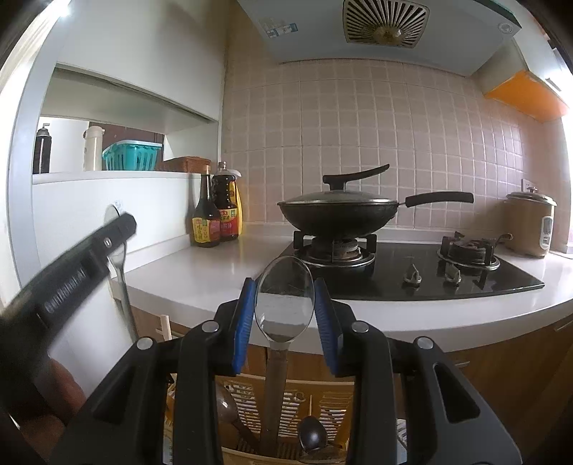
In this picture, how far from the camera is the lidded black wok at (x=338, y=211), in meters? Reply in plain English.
The lidded black wok at (x=338, y=211) appears at a camera distance of 0.444 m.

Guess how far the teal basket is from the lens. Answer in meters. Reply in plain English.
From the lens, the teal basket is about 0.535 m away.

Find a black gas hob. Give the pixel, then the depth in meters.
(x=411, y=268), 0.389 m

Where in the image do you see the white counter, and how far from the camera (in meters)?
(x=222, y=265), 0.540 m

